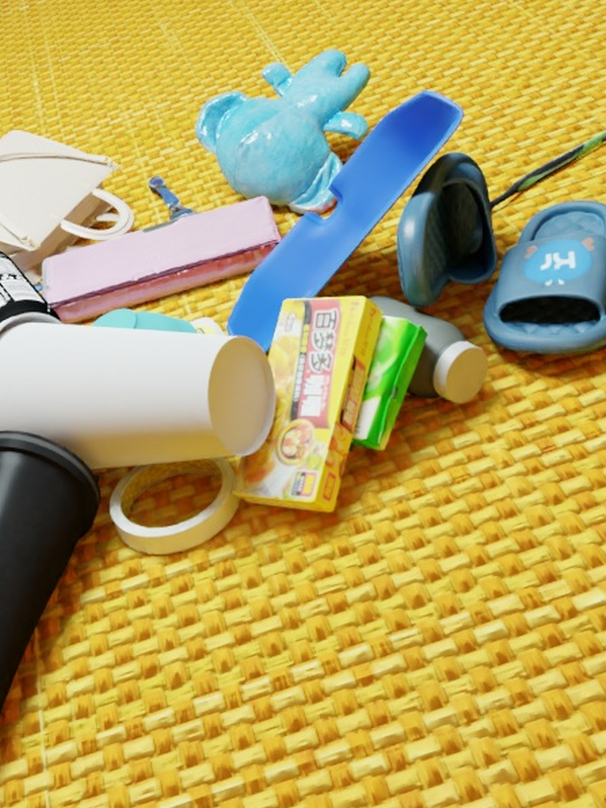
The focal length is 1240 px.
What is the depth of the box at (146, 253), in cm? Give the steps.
Edge pixels: (43, 295), (277, 225)
True size: about 23.2 cm
Apparent size = sqrt((277 - 43)^2 + (295 - 225)^2) = 244 px
Distance = focal length * true size / apparent size = 1240 * 23.2 / 244 = 117.9 cm
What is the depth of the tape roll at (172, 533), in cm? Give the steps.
Edge pixels: (109, 505), (239, 505)
True size: about 9.4 cm
Apparent size = 239 - 109 = 130 px
Distance = focal length * true size / apparent size = 1240 * 9.4 / 130 = 89.7 cm
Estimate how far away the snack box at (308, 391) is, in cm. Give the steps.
Edge pixels: (336, 296), (281, 506)
True size: about 15.3 cm
Apparent size = sqrt((336 - 281)^2 + (506 - 296)^2) = 217 px
Distance = focal length * true size / apparent size = 1240 * 15.3 / 217 = 87.4 cm
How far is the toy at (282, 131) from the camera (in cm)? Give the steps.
Edge pixels: (194, 128), (368, 128)
True size: about 17.6 cm
Apparent size = 368 - 194 = 174 px
Distance = focal length * true size / apparent size = 1240 * 17.6 / 174 = 125.4 cm
